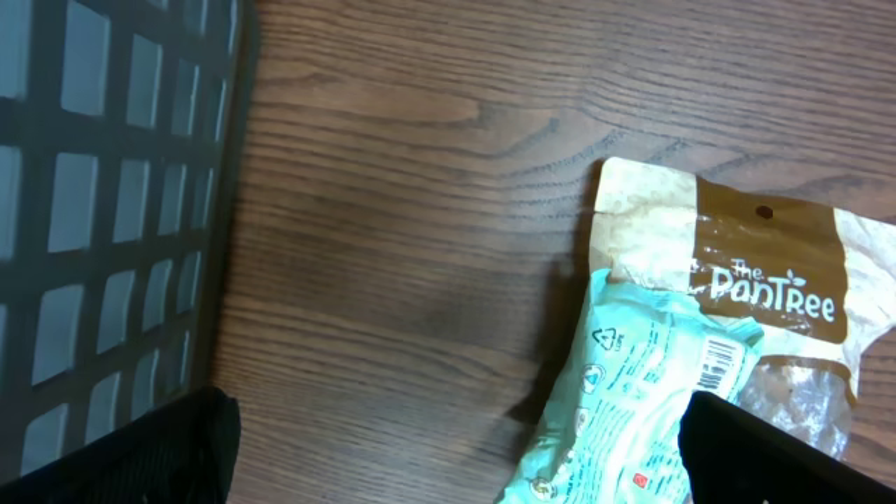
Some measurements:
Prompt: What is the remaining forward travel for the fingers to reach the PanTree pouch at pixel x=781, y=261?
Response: 10.4 cm

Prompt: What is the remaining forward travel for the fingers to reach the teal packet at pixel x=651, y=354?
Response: 7.3 cm

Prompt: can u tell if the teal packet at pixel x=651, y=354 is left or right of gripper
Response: right

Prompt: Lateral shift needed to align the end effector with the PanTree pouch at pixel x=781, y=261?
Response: right by 14.5 cm

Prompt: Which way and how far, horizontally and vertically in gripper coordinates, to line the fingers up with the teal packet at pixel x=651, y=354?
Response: right by 8.1 cm, down by 4.3 cm

